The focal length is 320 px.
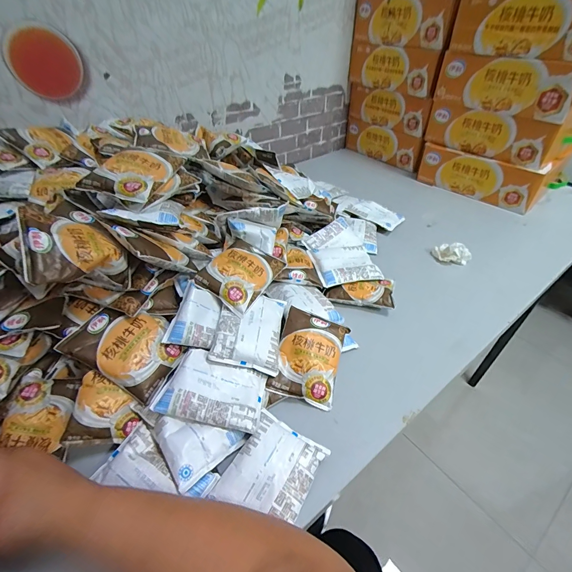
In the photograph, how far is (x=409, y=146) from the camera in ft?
3.293

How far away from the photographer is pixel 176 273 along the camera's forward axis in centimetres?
48.2

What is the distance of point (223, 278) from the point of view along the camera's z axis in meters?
0.465

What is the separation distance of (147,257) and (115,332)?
0.354ft

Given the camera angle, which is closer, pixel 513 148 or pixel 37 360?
pixel 37 360

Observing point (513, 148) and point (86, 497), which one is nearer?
point (86, 497)

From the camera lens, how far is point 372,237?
0.725 meters

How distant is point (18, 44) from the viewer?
0.536 m

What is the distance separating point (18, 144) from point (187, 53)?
42.0cm

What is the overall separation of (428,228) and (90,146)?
2.464ft

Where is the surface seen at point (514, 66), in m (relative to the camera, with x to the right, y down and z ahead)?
(0.505, -0.487, 0.700)

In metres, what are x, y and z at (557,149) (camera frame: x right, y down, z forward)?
(0.666, -0.336, 0.777)

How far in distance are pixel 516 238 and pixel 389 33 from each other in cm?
67.0

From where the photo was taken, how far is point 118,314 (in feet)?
1.390

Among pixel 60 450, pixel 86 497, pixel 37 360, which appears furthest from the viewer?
pixel 37 360

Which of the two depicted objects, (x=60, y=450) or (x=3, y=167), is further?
(x=3, y=167)

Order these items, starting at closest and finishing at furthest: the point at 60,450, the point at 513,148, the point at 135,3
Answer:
the point at 60,450 → the point at 135,3 → the point at 513,148

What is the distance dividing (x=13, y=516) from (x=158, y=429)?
0.139 meters

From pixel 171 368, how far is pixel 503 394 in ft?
4.993

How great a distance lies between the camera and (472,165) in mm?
849

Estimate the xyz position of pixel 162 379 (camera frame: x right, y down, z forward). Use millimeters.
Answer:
(-159, 120, 406)

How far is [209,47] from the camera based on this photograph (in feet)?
2.483

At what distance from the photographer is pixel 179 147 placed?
0.561 meters
